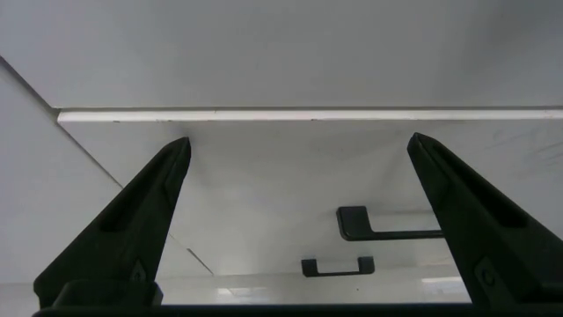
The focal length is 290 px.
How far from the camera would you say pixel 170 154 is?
0.109 meters

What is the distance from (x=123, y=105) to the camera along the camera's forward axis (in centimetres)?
11.4

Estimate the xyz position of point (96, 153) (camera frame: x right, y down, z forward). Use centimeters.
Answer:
(-8.6, -0.5, 13.4)

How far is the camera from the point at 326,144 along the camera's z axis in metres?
0.133

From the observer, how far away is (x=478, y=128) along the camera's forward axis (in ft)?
0.418

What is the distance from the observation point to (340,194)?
17.3 cm

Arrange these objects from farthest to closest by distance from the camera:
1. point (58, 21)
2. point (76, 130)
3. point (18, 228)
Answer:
point (18, 228) > point (76, 130) > point (58, 21)

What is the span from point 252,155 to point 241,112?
0.087 feet

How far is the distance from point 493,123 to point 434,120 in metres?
0.029

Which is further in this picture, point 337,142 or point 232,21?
point 337,142

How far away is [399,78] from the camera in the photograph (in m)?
0.108

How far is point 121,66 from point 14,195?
0.129 m

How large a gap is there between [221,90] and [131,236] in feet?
0.199

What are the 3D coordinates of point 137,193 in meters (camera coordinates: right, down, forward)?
(-0.045, 0.010, 0.091)

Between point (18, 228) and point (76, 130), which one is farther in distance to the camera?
point (18, 228)

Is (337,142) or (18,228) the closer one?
(337,142)

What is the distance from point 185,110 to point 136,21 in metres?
0.036

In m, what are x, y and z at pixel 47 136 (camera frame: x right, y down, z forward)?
(-0.105, -0.012, 0.128)

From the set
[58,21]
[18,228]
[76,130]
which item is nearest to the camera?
[58,21]

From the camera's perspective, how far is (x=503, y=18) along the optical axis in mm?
93

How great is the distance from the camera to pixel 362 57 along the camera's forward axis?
0.332 feet

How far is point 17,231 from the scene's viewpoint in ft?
0.676

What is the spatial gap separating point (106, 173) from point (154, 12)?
0.306 ft
